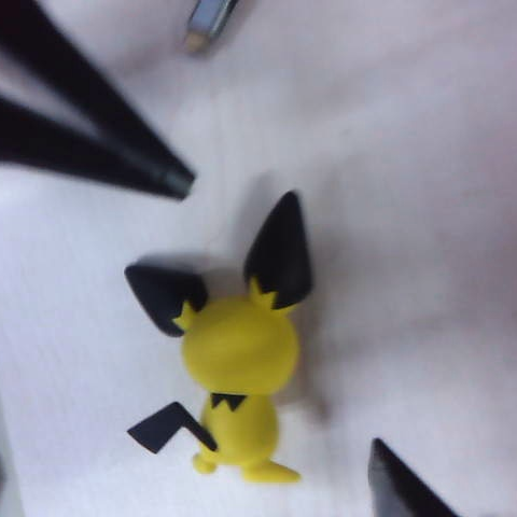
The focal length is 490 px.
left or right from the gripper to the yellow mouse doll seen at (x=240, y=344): right
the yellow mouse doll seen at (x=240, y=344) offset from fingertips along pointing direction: 1.2 in
